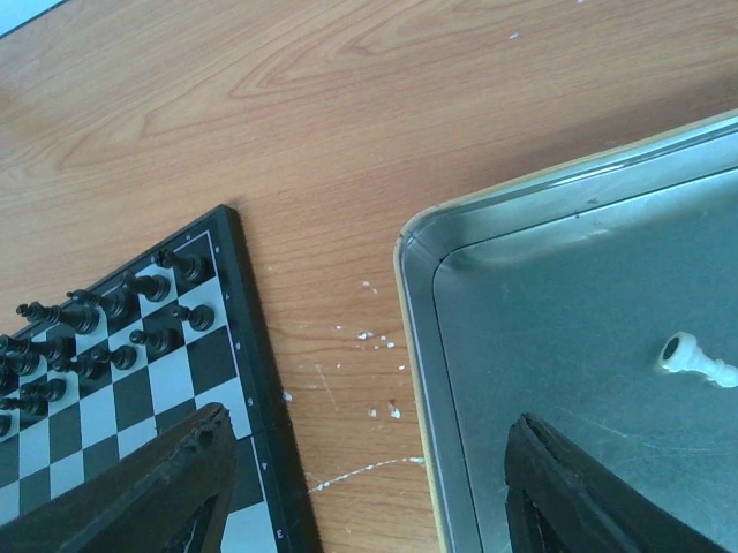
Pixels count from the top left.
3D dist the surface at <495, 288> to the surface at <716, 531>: 0.12 m.
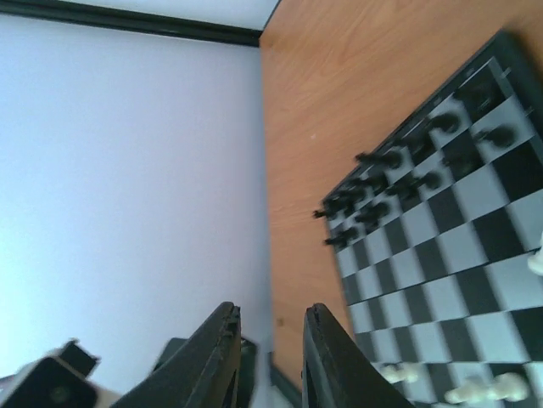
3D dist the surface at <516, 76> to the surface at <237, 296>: 0.63 m.
